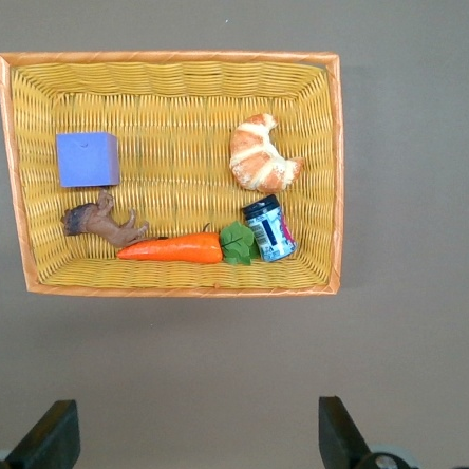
the carrot located at (200, 247) distance (gripper tips):
14.7 inches.
the yellow basket located at (172, 106) distance (gripper tips):
17.7 inches.
the small brown toy located at (90, 217) distance (gripper tips):
16.3 inches.
the small can located at (263, 216) distance (gripper tips):
14.5 inches.
